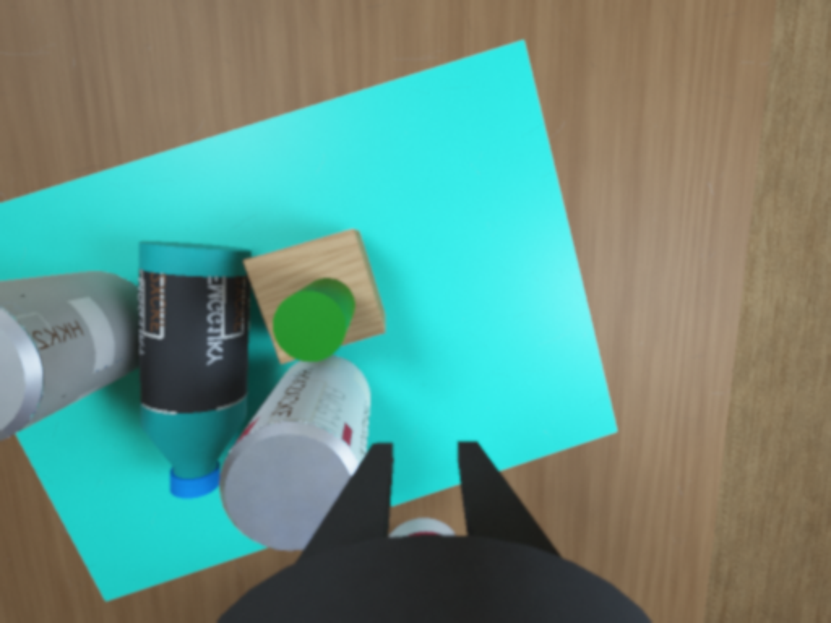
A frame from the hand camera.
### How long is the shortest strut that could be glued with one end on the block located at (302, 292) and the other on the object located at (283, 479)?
1.3 centimeters

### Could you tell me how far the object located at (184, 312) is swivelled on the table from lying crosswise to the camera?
84°

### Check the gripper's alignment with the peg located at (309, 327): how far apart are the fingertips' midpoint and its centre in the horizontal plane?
5.1 centimeters

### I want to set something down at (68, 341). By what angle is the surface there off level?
90°

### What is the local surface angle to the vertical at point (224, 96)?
90°

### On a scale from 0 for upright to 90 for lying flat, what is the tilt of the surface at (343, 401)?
0°

